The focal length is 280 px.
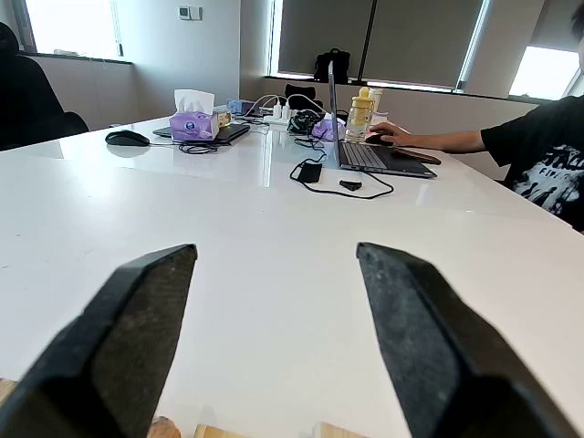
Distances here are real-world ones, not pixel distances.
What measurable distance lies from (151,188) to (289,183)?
248mm

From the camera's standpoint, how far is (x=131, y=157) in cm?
61.3

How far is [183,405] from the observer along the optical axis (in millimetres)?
175

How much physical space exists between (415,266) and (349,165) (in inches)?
25.27

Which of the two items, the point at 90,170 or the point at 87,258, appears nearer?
the point at 87,258

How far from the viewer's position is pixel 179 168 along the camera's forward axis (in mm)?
576

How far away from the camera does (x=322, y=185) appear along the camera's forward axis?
55.5cm

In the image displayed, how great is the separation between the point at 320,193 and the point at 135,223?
12.04 inches

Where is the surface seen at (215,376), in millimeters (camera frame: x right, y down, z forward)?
(-50, 99, 193)

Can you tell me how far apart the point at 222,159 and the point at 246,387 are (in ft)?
1.890

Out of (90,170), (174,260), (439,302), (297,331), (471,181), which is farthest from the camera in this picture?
(471,181)

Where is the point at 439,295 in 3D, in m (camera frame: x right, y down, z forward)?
(0.035, 0.014, 0.063)

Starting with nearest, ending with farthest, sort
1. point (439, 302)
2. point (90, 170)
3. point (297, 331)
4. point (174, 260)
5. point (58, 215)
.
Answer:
point (439, 302)
point (174, 260)
point (297, 331)
point (58, 215)
point (90, 170)

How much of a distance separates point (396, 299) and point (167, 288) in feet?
0.208

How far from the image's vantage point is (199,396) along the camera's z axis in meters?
0.181

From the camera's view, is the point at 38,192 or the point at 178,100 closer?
the point at 38,192

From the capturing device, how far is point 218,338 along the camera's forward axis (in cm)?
22.0

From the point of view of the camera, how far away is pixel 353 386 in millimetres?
195

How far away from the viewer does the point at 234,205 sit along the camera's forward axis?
43.9cm

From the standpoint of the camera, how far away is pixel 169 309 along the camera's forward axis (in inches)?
3.15

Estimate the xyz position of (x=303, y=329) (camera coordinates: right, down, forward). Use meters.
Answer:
(0.013, 0.081, 0.235)

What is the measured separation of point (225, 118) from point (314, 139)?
31.3 centimetres

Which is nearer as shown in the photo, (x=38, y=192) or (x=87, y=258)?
(x=87, y=258)
